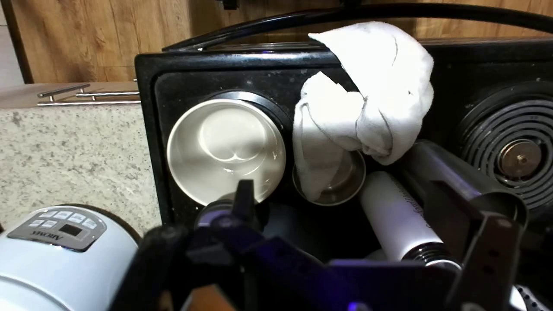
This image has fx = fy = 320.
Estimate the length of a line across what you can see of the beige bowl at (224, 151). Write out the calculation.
Actual size ≈ 16.1 cm
Opposite edges: (166, 154), (285, 148)
Size in the image = √((285 - 166)² + (154 - 148)²) = 119 px
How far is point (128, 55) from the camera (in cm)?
137.7
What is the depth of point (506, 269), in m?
0.085
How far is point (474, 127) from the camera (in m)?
0.488
